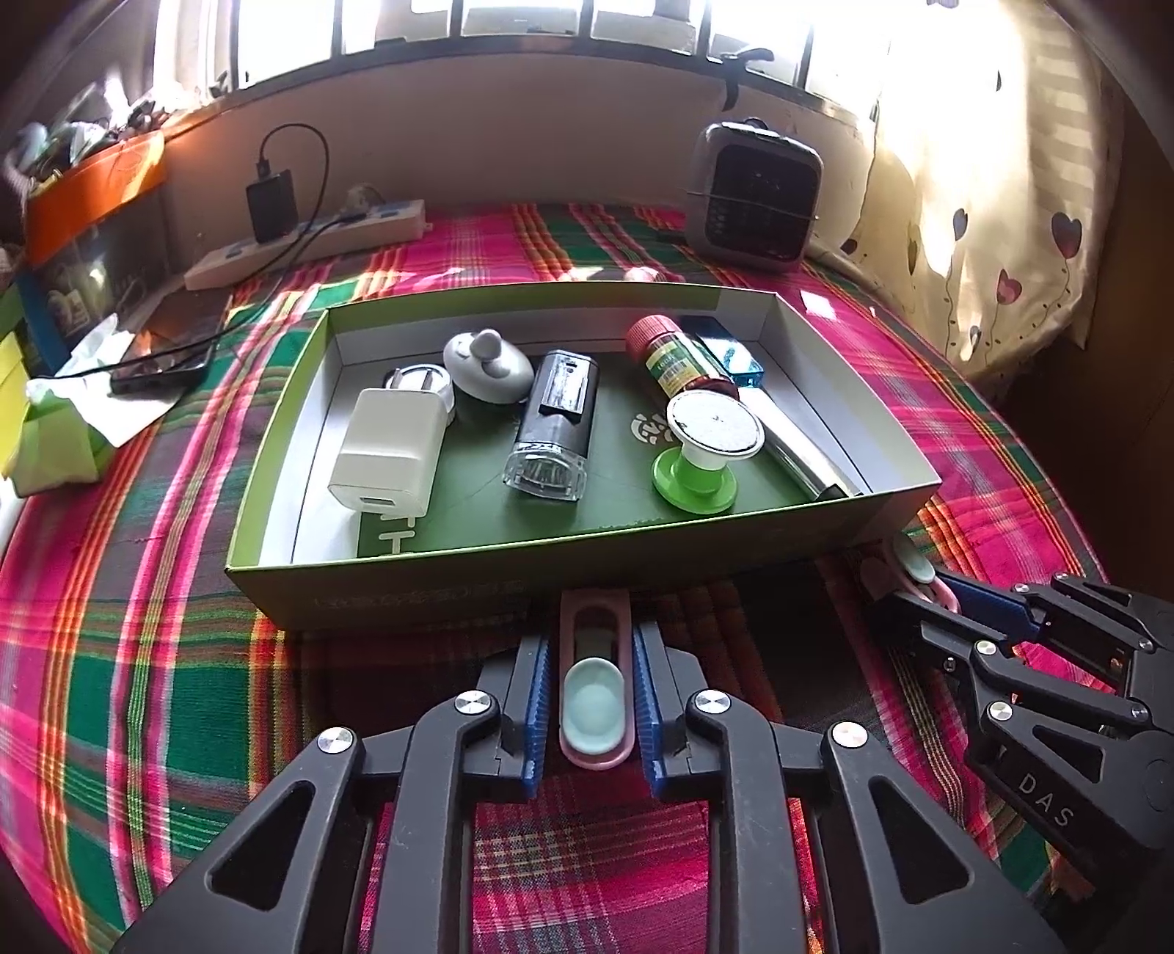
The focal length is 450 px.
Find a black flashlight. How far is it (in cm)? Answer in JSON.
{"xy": [554, 425], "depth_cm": 15.1}
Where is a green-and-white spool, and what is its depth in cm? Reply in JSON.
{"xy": [704, 448], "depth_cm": 13.6}
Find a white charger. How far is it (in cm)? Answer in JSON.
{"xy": [389, 448], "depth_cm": 13.7}
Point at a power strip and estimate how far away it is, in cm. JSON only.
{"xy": [308, 246], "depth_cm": 30.8}
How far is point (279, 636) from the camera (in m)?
0.115
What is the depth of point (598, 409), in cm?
19.4
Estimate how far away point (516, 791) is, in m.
0.065
